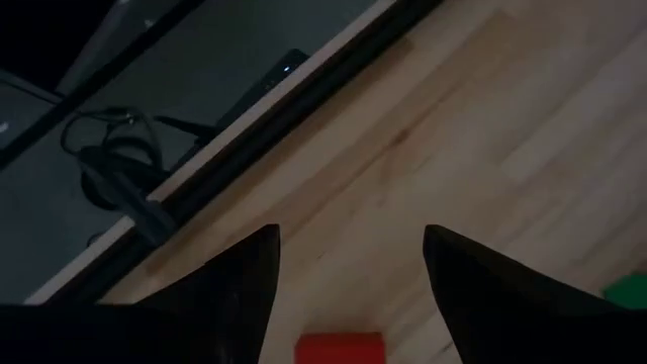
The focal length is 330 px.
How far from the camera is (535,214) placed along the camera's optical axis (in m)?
0.244

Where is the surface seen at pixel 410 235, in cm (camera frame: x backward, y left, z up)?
(-25.2, -6.5, -3.9)

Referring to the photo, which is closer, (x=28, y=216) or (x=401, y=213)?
(x=401, y=213)

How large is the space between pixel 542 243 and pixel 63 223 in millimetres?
1472

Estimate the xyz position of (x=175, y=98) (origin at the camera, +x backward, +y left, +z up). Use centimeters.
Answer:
(-121.1, 56.0, 32.1)

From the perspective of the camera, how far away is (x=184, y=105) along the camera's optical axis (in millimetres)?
1201

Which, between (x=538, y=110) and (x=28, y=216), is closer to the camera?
(x=538, y=110)

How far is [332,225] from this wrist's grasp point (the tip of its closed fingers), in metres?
0.151

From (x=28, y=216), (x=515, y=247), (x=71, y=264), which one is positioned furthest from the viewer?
(x=28, y=216)

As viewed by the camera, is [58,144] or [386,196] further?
[58,144]

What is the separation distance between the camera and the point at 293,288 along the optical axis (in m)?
0.255

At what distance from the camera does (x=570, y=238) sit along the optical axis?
0.781 ft

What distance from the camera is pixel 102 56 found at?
1282 millimetres

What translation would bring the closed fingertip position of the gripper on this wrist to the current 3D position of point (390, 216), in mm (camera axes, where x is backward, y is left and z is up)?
(-147, -40, -6)

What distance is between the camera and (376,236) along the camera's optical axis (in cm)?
25.5

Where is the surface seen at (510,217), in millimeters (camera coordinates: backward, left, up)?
(-246, -139, -25)

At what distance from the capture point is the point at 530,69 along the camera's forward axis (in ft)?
0.870

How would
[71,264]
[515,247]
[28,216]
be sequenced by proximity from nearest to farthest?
1. [515,247]
2. [71,264]
3. [28,216]

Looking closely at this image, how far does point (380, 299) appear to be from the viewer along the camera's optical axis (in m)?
0.246

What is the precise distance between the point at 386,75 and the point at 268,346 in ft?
0.784

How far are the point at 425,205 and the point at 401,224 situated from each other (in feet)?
0.077

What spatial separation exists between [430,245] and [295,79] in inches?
8.08

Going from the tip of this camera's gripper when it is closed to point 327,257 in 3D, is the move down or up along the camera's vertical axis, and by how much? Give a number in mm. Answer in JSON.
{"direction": "down", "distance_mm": 37}

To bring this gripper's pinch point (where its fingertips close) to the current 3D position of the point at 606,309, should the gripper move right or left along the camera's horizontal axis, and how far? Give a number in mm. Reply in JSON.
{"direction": "right", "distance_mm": 38}

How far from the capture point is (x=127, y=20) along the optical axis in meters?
1.295

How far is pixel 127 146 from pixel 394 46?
1212mm

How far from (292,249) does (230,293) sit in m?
0.198
